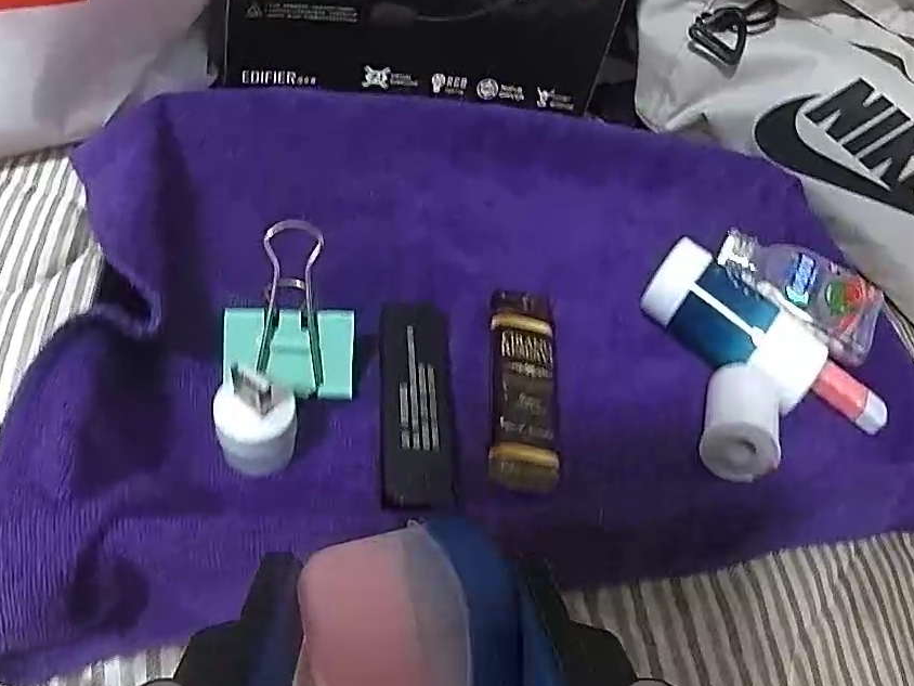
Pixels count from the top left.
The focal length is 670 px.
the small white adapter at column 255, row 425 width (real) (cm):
2.3
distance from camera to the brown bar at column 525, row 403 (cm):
21.1
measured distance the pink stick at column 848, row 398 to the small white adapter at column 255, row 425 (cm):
24.6
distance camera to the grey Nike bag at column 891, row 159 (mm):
271
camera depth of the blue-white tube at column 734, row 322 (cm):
22.9
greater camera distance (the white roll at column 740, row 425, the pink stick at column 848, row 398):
pink stick
